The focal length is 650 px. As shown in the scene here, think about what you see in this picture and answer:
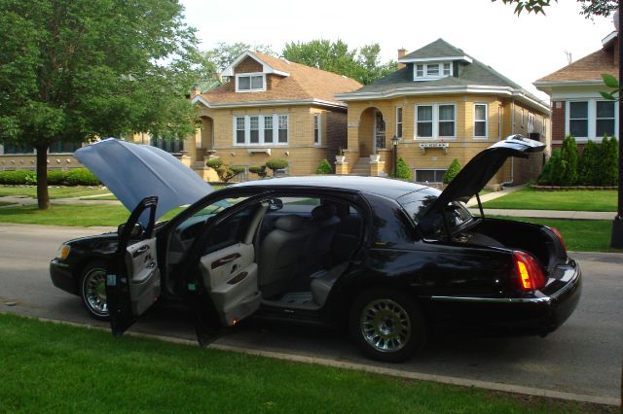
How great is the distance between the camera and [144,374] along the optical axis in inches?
194

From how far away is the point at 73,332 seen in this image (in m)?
6.13

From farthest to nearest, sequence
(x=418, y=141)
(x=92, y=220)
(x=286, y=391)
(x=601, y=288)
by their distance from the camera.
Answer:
1. (x=418, y=141)
2. (x=92, y=220)
3. (x=601, y=288)
4. (x=286, y=391)

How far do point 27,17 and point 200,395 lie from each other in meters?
18.0

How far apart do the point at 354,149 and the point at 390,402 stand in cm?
2916

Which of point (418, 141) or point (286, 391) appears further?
point (418, 141)

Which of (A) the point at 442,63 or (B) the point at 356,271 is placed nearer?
(B) the point at 356,271

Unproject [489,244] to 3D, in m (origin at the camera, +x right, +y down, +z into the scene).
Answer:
(1.62, 0.34, 5.94)

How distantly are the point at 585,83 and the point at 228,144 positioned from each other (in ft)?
60.6

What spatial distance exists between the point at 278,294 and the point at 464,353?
1.82m

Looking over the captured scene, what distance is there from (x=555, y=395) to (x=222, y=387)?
2361 mm

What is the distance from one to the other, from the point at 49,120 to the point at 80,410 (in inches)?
634

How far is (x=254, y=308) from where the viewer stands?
593 cm

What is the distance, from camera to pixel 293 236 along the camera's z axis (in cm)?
645

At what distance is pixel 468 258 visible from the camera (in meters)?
5.25

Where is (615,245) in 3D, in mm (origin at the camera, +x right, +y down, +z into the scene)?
(5639, 713, 12086)

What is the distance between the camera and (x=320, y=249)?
6527mm

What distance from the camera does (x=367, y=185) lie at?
6102 millimetres

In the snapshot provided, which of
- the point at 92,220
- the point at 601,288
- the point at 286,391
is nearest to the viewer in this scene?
the point at 286,391

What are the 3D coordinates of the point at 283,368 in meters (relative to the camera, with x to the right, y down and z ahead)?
(-0.22, 1.27, 5.11)

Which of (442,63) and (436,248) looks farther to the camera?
(442,63)

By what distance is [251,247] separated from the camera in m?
6.02

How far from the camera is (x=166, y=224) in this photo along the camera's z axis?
6461 millimetres
